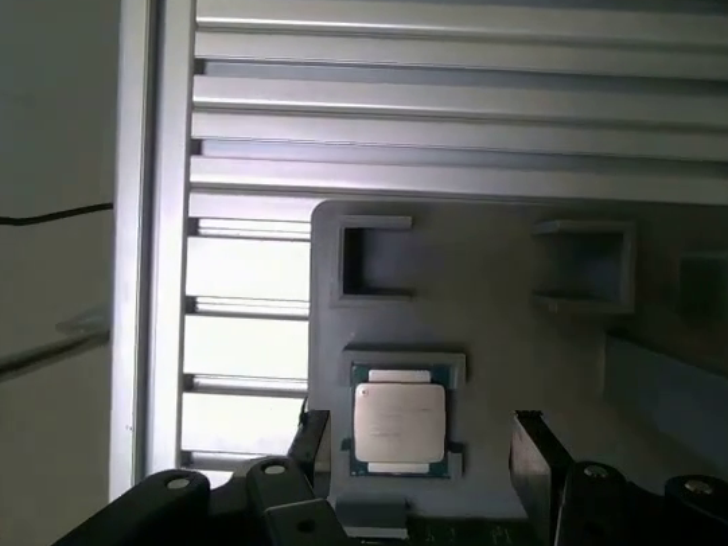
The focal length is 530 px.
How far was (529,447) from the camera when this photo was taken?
12.9 centimetres

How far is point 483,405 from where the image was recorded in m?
0.259

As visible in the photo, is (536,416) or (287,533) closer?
(287,533)

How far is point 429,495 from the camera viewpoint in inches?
10.35

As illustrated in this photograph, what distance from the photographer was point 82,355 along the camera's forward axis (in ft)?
3.699

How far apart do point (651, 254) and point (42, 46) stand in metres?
1.258

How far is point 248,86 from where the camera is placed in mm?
264

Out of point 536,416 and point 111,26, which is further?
point 111,26

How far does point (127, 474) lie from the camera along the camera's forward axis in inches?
10.79

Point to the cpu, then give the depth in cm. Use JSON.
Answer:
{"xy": [400, 422], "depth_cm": 24.7}

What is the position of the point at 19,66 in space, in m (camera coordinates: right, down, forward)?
(-0.713, -0.428, 1.108)

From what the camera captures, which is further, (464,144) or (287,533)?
(464,144)

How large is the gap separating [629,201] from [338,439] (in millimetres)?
185

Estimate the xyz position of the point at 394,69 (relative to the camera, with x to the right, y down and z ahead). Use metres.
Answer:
(0.015, -0.101, 0.261)

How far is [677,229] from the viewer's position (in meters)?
0.253

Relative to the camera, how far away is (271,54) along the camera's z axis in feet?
0.862

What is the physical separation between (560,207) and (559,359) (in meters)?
0.074

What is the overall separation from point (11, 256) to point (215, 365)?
1.085m
